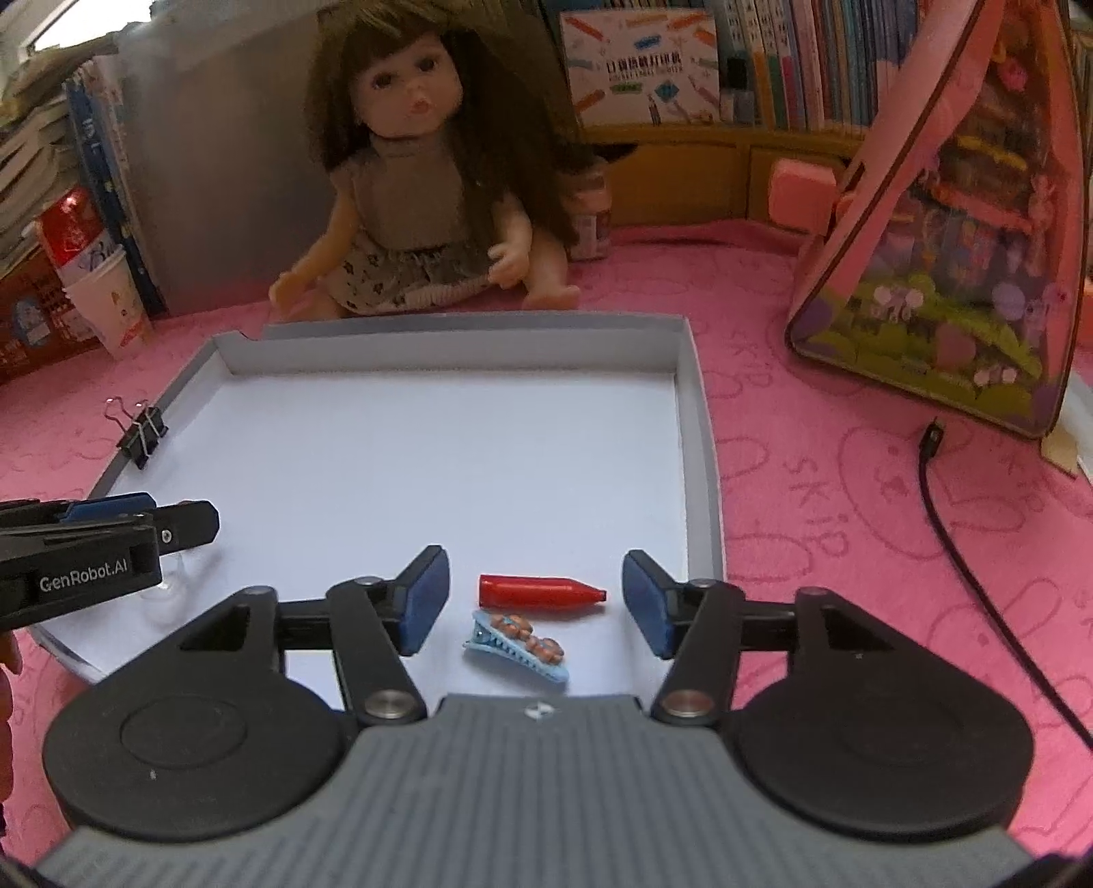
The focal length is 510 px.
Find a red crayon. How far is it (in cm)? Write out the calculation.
Location: (510, 593)
Edges: (479, 591), (606, 597)
Span in pixels = √((606 - 479)² + (597 - 591)²) = 127 px
Actual span ≈ 4.5 cm
Distance from the camera = focal length × actual span / span in pixels = 510 × 4.5 / 127 = 18.1 cm
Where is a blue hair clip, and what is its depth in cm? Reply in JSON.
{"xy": [506, 636], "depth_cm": 15.8}
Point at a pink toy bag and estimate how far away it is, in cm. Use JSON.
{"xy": [943, 260], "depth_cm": 18.5}
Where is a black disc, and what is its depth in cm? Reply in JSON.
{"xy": [901, 753], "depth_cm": 3.8}
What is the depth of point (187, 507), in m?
0.167
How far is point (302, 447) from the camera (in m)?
0.249
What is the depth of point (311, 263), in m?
0.314
